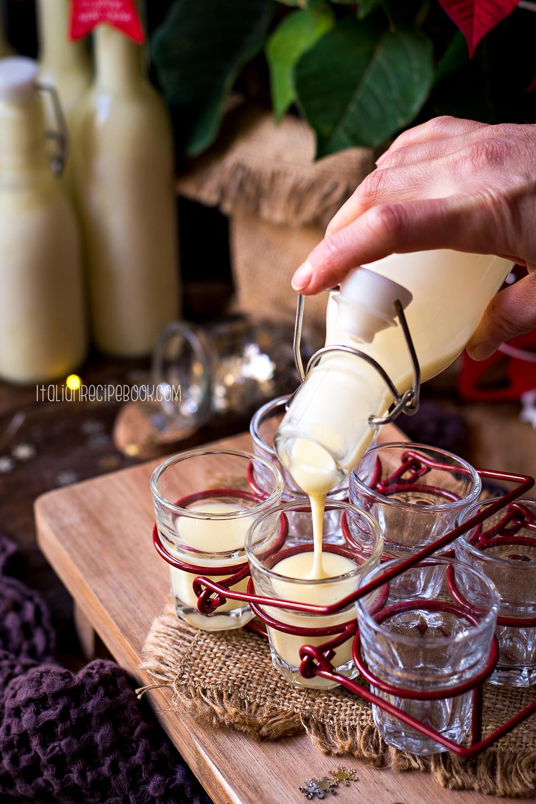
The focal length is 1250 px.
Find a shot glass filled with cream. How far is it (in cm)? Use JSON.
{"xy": [310, 577], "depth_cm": 46.5}
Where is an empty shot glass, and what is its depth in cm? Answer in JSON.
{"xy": [427, 650], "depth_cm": 42.0}
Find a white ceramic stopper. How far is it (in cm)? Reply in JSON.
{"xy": [368, 304], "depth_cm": 40.9}
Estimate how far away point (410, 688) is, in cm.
42.8
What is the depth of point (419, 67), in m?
0.65
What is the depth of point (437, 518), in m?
0.47
